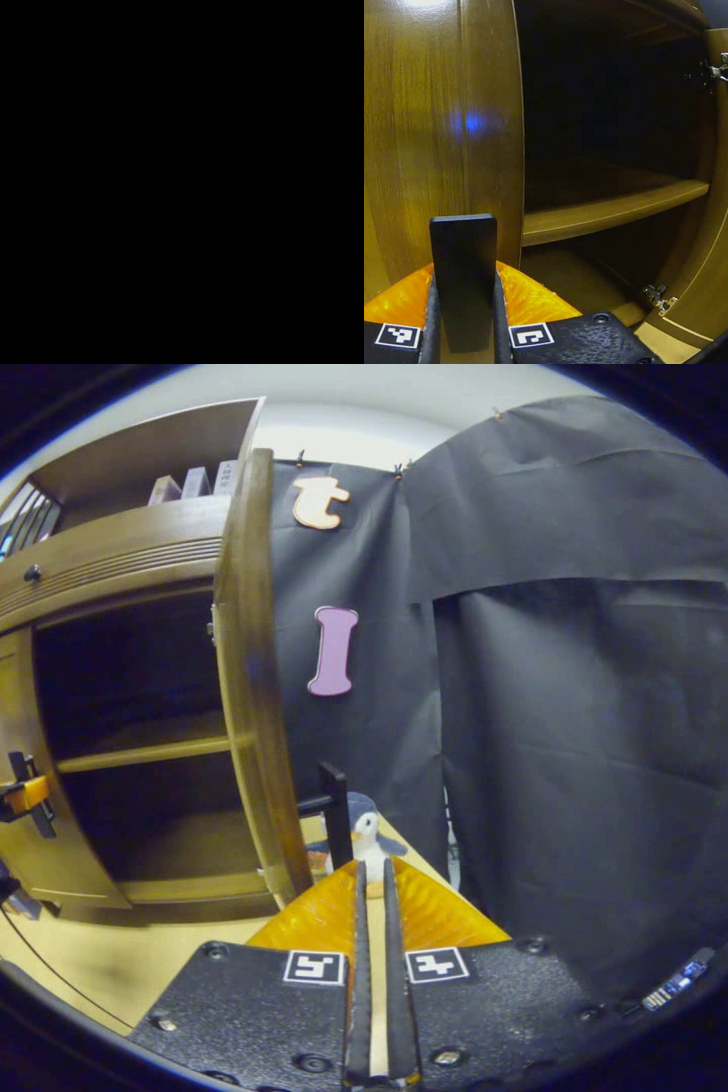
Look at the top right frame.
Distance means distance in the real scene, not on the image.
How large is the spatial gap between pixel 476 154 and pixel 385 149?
1.88 inches

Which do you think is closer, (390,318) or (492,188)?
(390,318)

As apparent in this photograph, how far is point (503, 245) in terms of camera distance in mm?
145

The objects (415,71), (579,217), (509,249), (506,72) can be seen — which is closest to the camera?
(415,71)

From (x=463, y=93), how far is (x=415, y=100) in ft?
0.08

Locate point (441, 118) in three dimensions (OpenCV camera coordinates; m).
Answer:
(-0.051, -0.036, 0.107)

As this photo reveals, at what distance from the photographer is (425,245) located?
12.7 cm

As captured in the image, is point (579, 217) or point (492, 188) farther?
point (579, 217)

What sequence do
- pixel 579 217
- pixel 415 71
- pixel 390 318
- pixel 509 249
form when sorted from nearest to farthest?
1. pixel 390 318
2. pixel 415 71
3. pixel 509 249
4. pixel 579 217

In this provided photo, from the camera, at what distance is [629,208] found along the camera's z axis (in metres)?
0.20

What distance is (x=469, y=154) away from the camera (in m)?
0.12

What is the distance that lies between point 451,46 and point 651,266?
41.7 centimetres

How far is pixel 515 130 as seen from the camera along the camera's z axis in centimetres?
12.6

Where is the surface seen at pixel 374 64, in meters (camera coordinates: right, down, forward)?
(-0.078, -0.064, 0.080)

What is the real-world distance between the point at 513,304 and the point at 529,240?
64mm

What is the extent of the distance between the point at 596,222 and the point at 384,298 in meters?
0.15

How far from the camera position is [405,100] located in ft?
0.31

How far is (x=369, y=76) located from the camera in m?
0.08

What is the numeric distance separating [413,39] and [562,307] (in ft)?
0.52

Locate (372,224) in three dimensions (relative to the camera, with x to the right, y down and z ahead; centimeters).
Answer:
(-9.3, 3.0, 10.7)

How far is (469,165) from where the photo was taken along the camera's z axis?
0.401 ft

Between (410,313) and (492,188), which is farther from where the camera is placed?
(492,188)

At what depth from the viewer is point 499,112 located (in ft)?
0.39
